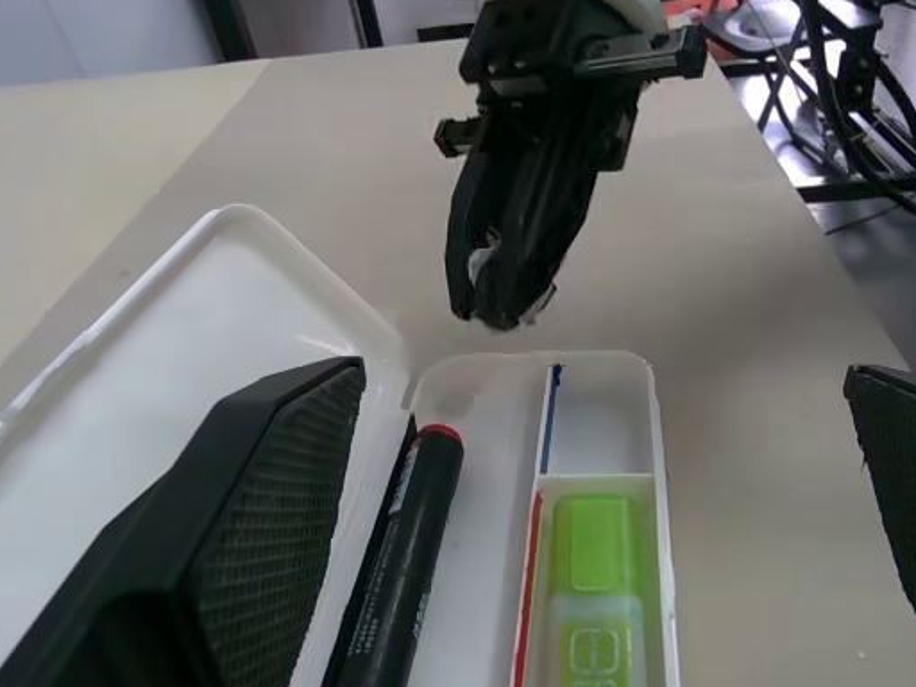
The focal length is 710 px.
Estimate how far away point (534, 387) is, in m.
0.268
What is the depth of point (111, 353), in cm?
17.5
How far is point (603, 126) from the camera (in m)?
0.229
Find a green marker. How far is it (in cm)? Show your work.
Pixel: (598, 670)
Endpoints: (548, 631), (643, 631)
Size in pixels = 643 - 548 = 95 px
Actual size ~ 2.5 cm
Distance from the camera = focal length * actual size / size in pixels = 710 * 2.5 / 95 = 18.7 cm
